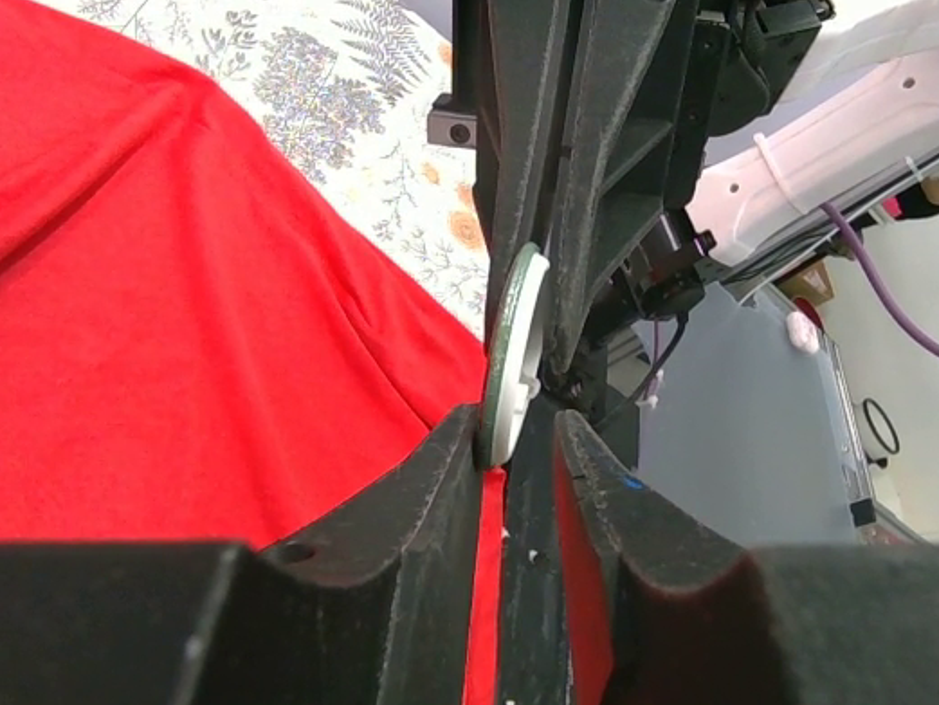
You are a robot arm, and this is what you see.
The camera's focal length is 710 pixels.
the red cloth at (199, 363) left-right relation to gripper: left
distance camera to the red cloth at (199, 363) (inches): 14
